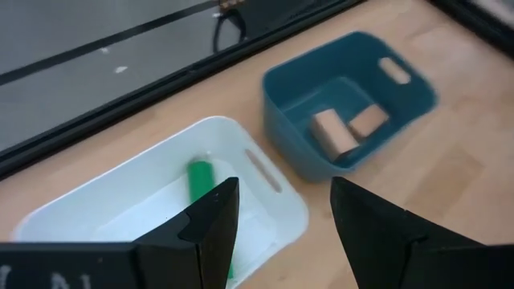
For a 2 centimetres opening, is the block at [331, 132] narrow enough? Nope.
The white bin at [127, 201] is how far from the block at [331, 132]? Approximately 25.0 centimetres.
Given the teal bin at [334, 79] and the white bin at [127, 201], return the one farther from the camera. The teal bin.
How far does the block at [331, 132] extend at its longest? Approximately 6.2 centimetres.
